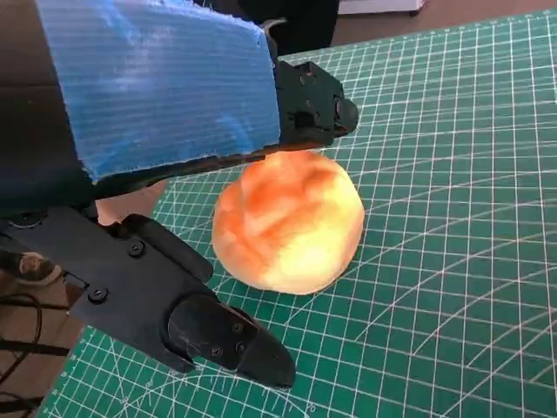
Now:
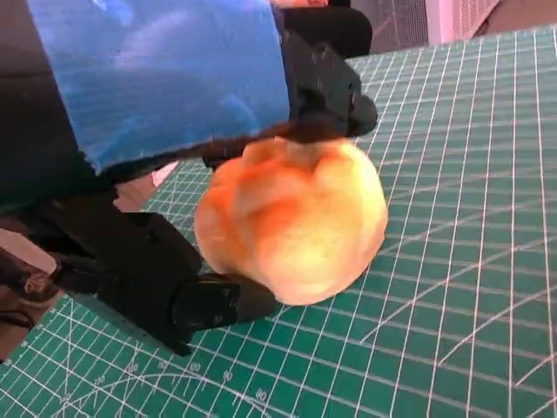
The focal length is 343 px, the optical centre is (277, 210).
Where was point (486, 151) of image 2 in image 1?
[449, 161]
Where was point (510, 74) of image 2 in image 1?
[472, 75]
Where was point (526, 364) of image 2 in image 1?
[474, 351]
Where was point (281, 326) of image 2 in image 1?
[291, 330]
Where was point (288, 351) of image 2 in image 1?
[299, 350]
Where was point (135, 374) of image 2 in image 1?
[178, 376]
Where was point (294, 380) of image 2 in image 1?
[307, 373]
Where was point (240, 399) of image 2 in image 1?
[268, 391]
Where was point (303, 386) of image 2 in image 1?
[314, 377]
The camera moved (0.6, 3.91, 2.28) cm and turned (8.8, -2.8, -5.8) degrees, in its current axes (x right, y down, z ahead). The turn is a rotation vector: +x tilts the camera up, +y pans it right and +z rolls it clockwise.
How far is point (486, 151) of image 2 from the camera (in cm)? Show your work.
Same point in image 1: (449, 161)
Lens distortion: small
Without the rotation = (449, 161) rotated by (-8.8, 2.8, 5.8) degrees = (471, 232)
Parallax in y = 232 − 151 = 81 px
Pixels from centre = 232 − 210 = 22 px
Depth = (focal length × move down − pixels from centre × move ahead) / parallax = (343 × 3.91 − 22 × 2.28) / 81 = (1341.13 − 50.16) / 81 = 1290.97 / 81 = 15.9 cm
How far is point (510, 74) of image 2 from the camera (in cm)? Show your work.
Same point in image 1: (472, 75)
Lens distortion: small
Without the rotation = (472, 75) rotated by (-8.8, 2.8, 5.8) degrees = (496, 150)
Parallax in y = 150 − 74 = 76 px
Pixels from centre = 150 − 210 = -60 px
Depth = (focal length × move down − pixels from centre × move ahead) / parallax = (343 × 3.91 − (-60) × 2.28) / 76 = (1341.13 − (-136.8)) / 76 = 1477.93 / 76 = 19.4 cm
